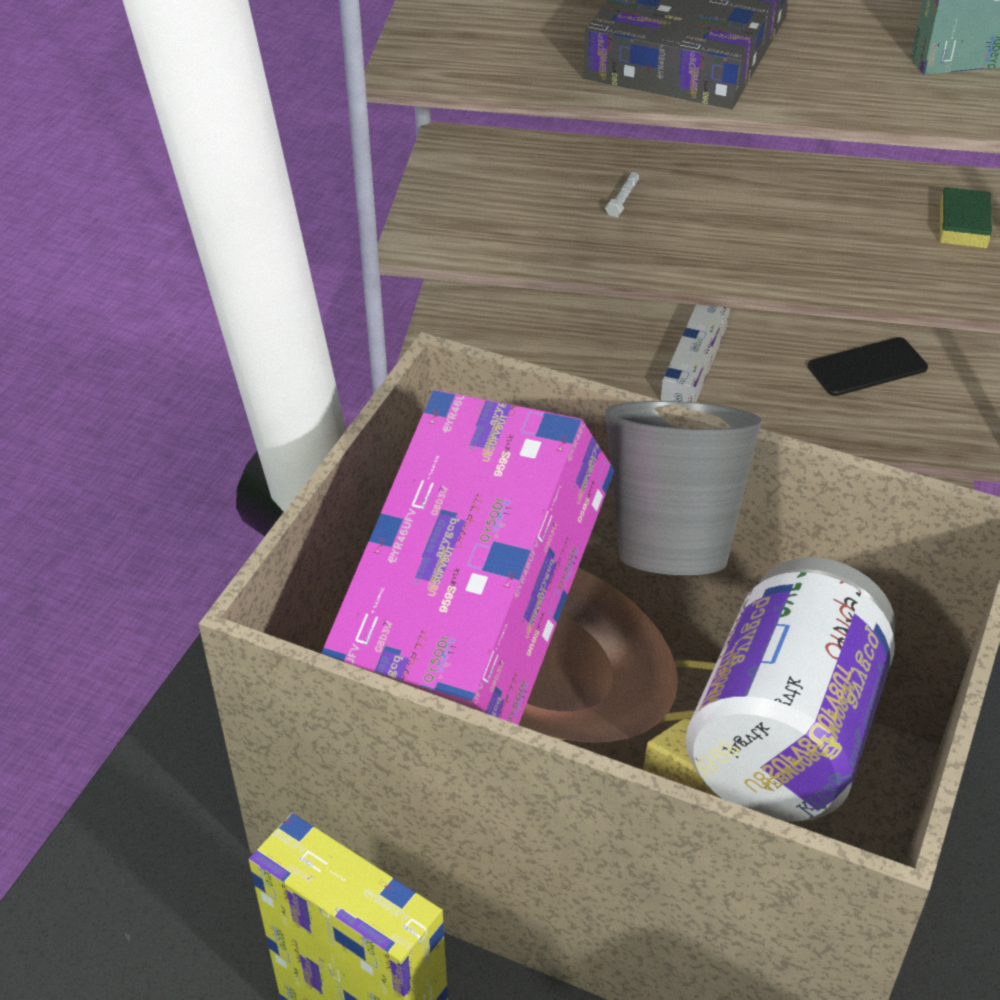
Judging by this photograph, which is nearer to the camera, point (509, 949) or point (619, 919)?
point (619, 919)

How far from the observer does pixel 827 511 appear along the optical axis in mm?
899

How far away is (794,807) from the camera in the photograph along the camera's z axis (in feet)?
2.567

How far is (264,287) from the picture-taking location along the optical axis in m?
0.829

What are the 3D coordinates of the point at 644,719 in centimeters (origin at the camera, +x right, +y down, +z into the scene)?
(8.1, 12.4, 85.9)

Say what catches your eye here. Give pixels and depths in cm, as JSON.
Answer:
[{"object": "box", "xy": [474, 553], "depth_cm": 78.4}, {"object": "cup", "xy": [678, 485], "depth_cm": 83.5}]

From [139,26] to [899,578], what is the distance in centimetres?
52.7

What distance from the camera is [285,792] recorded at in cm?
87.2

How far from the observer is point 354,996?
0.775 meters

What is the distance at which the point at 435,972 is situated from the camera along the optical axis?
75.6cm

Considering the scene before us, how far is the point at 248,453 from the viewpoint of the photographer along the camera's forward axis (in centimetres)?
224.1

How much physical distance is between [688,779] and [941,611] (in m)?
0.200

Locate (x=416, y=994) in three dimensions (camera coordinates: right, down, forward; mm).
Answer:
(-41, 242, 746)

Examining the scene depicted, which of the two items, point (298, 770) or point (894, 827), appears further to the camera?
point (894, 827)

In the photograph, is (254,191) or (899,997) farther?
(899,997)

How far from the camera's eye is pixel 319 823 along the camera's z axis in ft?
2.885

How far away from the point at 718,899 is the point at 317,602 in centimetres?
29.7

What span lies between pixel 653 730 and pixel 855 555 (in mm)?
186
